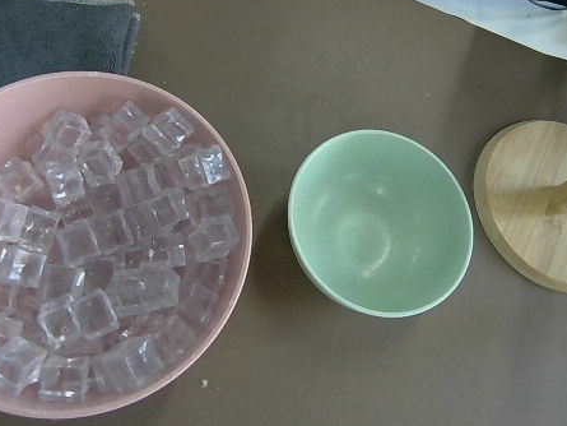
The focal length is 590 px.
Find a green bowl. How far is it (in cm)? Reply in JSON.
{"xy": [379, 213], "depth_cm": 45.6}
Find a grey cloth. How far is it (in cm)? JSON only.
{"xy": [31, 28], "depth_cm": 46.9}
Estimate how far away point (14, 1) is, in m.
0.474
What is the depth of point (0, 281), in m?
0.362
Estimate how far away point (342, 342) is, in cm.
42.9
